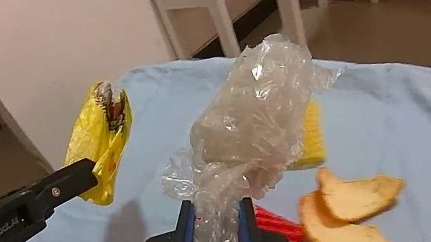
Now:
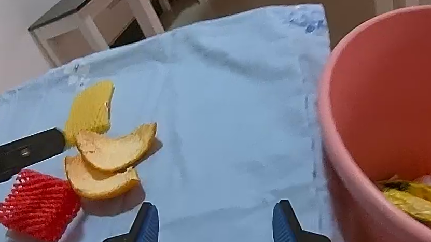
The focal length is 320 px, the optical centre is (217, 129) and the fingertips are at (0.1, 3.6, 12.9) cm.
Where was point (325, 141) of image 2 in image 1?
out of view
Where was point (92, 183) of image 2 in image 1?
[323, 231]
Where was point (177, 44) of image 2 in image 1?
[393, 83]
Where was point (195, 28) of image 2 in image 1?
[411, 71]
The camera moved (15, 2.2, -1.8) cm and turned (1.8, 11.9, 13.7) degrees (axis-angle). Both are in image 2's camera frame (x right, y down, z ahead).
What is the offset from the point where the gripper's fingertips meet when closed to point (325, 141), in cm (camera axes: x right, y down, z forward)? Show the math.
In image 1: out of view, so can't triangulate
Depth ≈ 16.4 cm
Right of the camera ≈ 5.8 cm
Down from the camera ≈ 0.7 cm
From the fingertips = (right, down, depth) - fingertips = (5.8, 0.7, 16.4) - (0.1, 3.6, 12.9) = (5.7, -2.9, 3.5) cm
Between the fingers? no
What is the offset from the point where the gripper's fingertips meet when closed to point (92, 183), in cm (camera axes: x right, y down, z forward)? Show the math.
In image 1: (323, 231)
Lens distortion: too large to triangulate
Depth ≈ 24.2 cm
Right of the camera ≈ -10.1 cm
Down from the camera ≈ 4.4 cm
From the fingertips = (right, down, depth) - fingertips = (-10.1, 4.4, 24.2) - (0.1, 3.6, 12.9) = (-10.2, 0.8, 11.3) cm
Between the fingers? no
